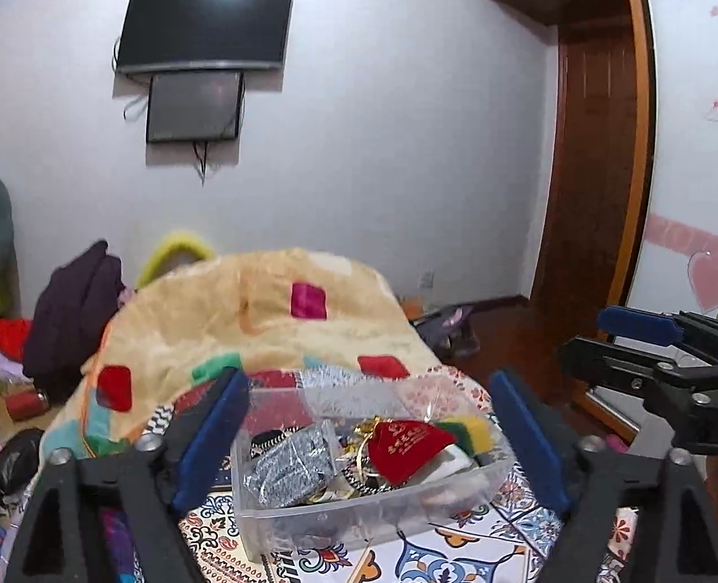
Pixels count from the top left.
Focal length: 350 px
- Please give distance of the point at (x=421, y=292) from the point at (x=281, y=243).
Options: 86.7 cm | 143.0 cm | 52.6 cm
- 86.7 cm
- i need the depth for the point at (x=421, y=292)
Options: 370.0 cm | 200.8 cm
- 200.8 cm
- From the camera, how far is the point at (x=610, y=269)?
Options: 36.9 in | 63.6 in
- 63.6 in
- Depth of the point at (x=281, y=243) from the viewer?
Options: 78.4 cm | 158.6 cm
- 158.6 cm
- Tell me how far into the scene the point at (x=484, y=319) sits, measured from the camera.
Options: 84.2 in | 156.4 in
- 84.2 in
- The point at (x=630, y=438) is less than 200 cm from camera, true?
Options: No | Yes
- Yes
